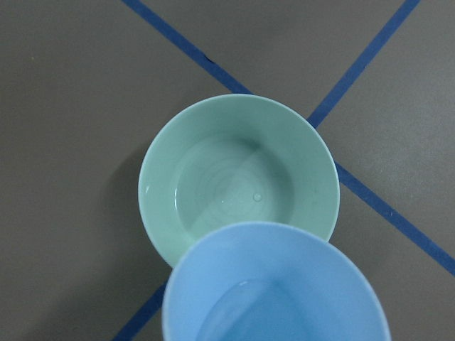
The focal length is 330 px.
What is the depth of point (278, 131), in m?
0.225
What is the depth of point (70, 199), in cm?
23.6
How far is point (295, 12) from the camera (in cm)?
26.9
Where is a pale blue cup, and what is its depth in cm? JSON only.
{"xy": [254, 280], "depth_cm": 15.5}
